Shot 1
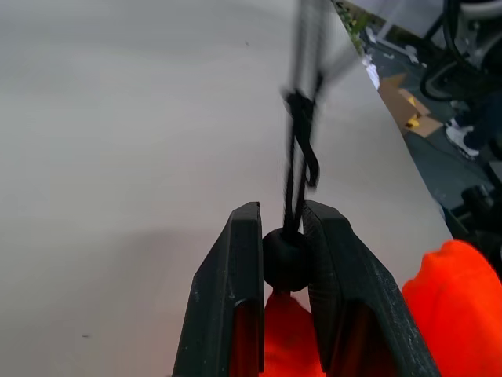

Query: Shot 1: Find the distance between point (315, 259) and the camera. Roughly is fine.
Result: 81mm.
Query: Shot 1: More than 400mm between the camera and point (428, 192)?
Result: No.
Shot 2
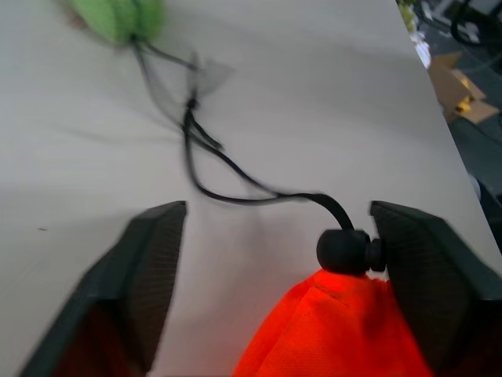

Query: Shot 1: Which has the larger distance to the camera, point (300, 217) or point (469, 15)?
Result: Point (469, 15).
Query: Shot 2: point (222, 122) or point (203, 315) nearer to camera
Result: Point (203, 315).
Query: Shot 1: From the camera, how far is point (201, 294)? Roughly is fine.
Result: 65mm.
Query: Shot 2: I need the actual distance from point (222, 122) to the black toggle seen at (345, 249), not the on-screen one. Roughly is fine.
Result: 92mm.
